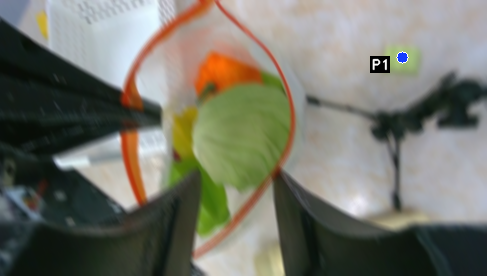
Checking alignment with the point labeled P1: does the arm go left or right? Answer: Right!
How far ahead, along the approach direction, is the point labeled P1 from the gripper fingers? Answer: 22.4 cm along the approach axis.
